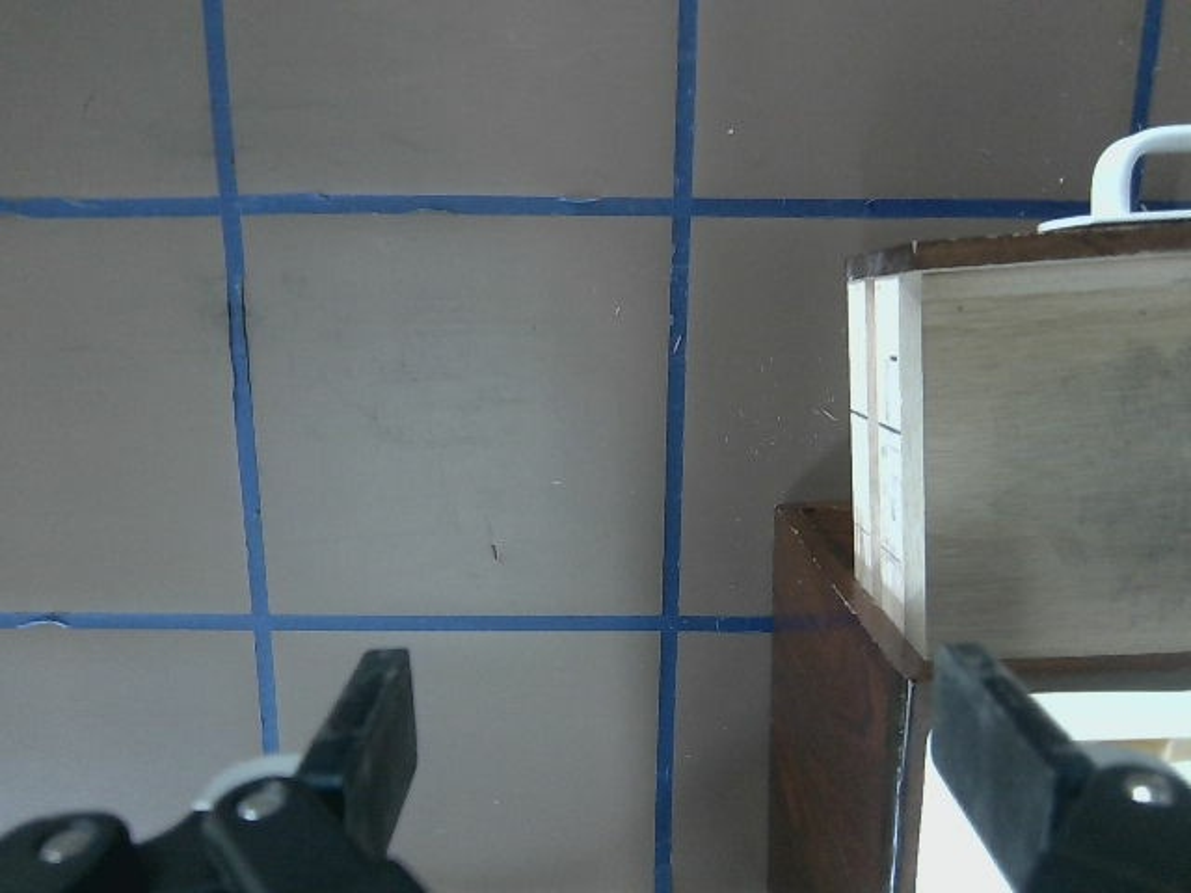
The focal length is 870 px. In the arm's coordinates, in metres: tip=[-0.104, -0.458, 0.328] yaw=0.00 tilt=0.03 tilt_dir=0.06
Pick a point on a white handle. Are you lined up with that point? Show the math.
White handle: at (1160, 140)
Going straight down, the gripper lands at: (627, 393)
Error right in the picture: about 0.188 m
Error up in the picture: about 0.111 m
Picture right, in the arm's axes = (cos(yaw), sin(yaw)) = (cos(0.00), sin(0.00)) = (1.000, 0.000)
Picture up, in the arm's axes = (-sin(yaw), cos(yaw)) = (0.000, 1.000)
Move = error right * picture right + error up * picture up = 0.188 * (1.000, 0.000) + 0.111 * (0.000, 1.000) = (0.188, 0.111) m
Goal = tip + move = (-0.104, -0.458) + (0.188, 0.111) = (0.084, -0.347) m
Length of the move = sqrt(0.188^2 + 0.111^2) = 0.218 m
Lined up (within 0.02 m)? 0.218 >= 0.02, so no
